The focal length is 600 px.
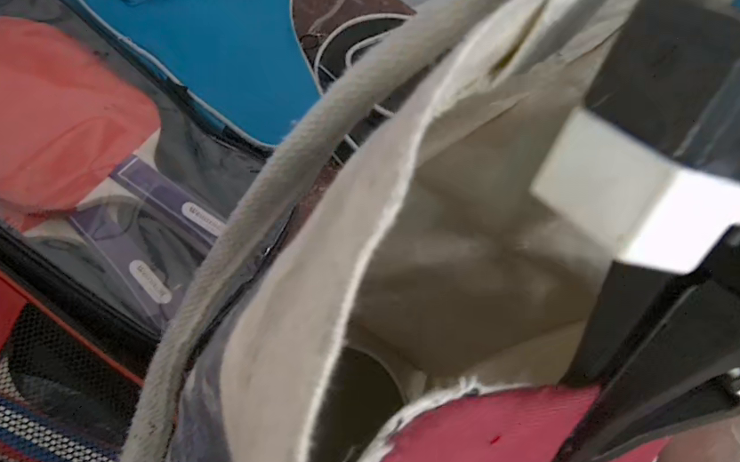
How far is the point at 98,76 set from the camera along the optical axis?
17.15 inches

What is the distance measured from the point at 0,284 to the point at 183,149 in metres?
0.160

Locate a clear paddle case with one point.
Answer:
(22, 112)

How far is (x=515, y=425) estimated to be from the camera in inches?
7.09

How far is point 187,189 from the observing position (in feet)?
1.355

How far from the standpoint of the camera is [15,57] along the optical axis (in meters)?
0.416

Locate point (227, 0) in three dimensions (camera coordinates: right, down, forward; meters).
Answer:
(-0.122, -0.175, 0.523)

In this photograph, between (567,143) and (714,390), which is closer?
(567,143)

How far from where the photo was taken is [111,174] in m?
0.397

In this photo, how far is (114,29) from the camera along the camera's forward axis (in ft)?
1.541

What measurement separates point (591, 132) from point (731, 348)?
0.085 meters

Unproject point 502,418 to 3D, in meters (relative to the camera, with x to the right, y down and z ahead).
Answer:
(0.039, 0.053, 0.177)

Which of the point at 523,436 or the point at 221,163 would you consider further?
the point at 221,163

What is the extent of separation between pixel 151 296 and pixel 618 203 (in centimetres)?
30.3

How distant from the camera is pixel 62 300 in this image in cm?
34.5

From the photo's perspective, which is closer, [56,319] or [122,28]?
[56,319]

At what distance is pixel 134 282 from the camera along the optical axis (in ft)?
1.191

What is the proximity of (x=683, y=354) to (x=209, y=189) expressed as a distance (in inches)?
12.55
